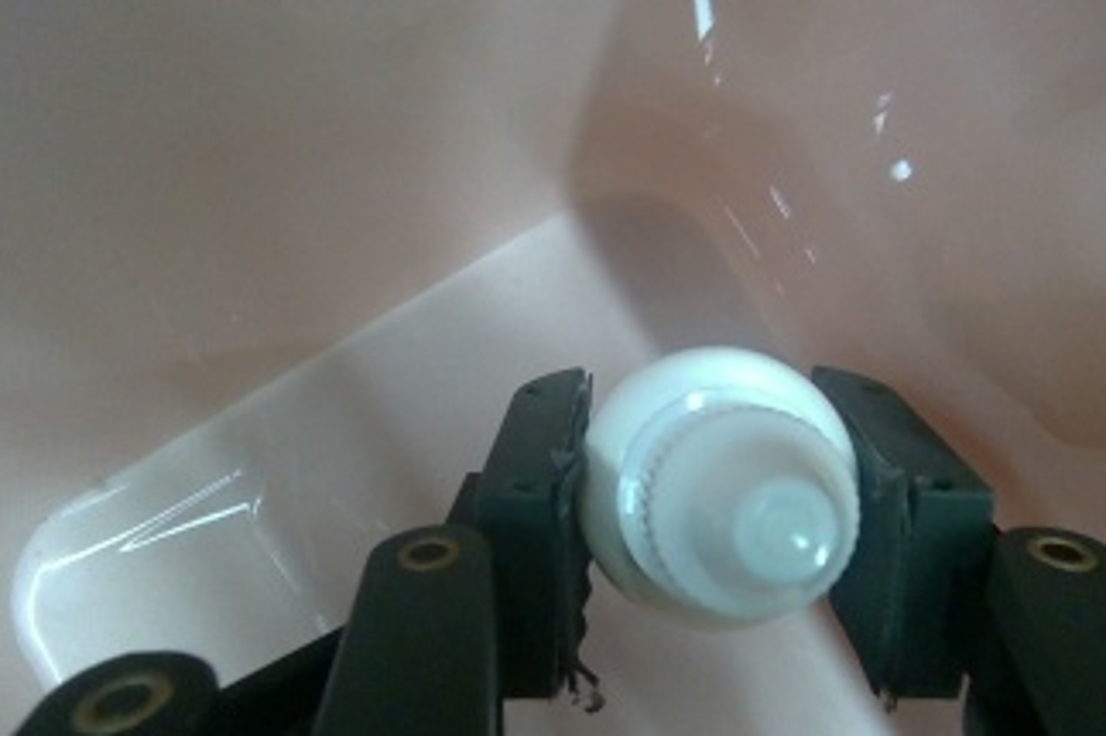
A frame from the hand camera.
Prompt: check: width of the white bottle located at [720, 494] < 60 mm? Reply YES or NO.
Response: YES

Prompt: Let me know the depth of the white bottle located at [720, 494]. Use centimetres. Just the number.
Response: 7.4

